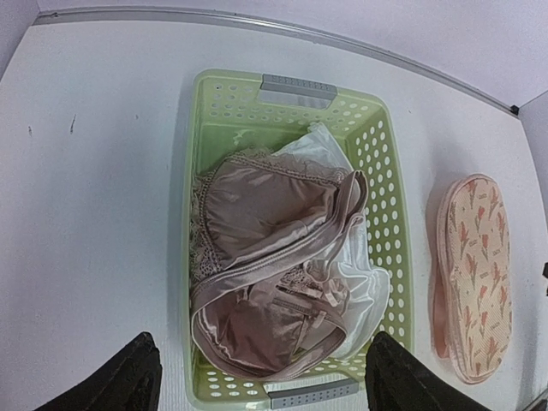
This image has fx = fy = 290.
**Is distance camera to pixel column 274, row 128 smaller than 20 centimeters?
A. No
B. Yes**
A. No

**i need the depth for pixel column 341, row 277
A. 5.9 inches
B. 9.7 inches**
B. 9.7 inches

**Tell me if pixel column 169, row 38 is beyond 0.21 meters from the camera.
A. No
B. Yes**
B. Yes

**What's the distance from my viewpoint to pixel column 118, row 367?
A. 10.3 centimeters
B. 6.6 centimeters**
B. 6.6 centimeters

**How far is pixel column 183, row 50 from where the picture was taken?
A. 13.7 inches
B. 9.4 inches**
A. 13.7 inches

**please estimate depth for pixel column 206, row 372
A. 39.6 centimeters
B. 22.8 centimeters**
B. 22.8 centimeters

